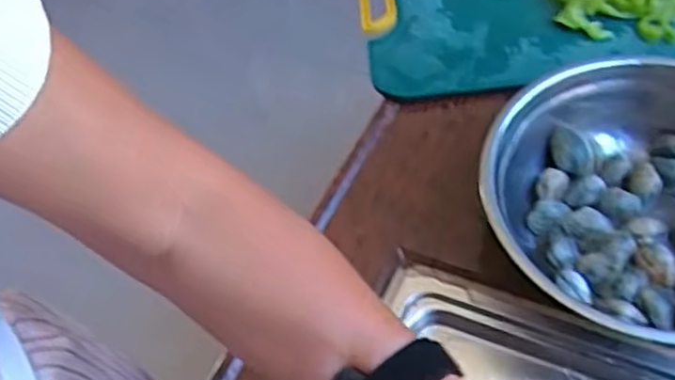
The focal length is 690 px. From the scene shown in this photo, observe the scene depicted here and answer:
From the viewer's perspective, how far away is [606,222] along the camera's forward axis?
46.5 cm

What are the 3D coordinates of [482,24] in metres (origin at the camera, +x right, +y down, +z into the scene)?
(0.132, -0.150, 0.613)

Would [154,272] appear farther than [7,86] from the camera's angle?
Yes

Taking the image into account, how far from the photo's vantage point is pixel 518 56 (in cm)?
59.1

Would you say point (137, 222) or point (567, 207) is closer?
point (137, 222)

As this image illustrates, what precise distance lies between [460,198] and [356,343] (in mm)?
235

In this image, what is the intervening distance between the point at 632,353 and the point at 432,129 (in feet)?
0.78

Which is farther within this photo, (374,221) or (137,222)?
(374,221)

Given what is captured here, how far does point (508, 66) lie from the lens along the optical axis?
1.916ft

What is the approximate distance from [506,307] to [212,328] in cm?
22.3

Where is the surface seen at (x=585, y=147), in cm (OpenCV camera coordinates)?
(18.6, -3.2, 49.9)

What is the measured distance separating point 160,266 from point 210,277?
0.075ft

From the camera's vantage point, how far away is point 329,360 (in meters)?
0.30

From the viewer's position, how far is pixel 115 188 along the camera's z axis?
0.916ft

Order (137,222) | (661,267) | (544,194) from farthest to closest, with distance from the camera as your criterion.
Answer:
1. (544,194)
2. (661,267)
3. (137,222)

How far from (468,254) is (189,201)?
9.93 inches

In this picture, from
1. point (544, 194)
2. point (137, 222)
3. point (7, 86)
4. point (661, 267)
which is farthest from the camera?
point (544, 194)

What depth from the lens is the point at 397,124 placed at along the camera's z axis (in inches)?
22.53

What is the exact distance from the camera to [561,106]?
0.50 metres

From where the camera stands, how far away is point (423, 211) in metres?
0.52

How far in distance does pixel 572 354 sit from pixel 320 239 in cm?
22.2

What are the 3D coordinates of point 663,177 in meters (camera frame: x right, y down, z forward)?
(0.237, -0.009, 0.478)

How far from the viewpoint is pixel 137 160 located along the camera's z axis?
28.2 cm
